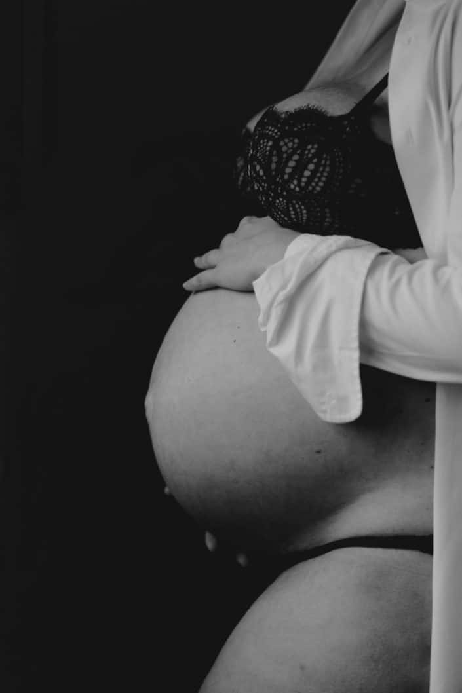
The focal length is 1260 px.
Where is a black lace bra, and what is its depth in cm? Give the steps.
Location: (327, 175)
Opposite edges: (243, 133), (413, 219)
Span in pixels = sqrt((413 - 243)**2 + (219 - 133)**2) = 191 px
Actual span ~ 19.0 cm
Distance = focal length * actual span / span in pixels = 1260 * 19.0 / 191 = 125.3 cm
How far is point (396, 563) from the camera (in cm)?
115.3
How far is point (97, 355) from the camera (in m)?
1.609
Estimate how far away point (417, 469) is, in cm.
116.9
